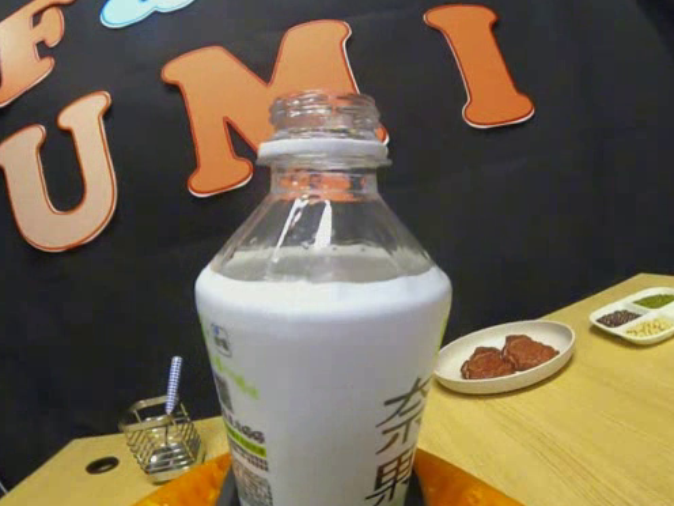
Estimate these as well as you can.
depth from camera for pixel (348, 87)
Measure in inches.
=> Roughly 27.7 inches
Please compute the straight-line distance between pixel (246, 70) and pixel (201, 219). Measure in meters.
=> Roughly 0.306 meters
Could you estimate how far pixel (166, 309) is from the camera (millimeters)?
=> Roughly 698 millimeters
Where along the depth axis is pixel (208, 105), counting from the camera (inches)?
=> Roughly 27.2 inches
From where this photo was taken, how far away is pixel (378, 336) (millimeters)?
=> Roughly 84 millimeters
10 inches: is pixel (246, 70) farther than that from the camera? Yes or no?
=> Yes
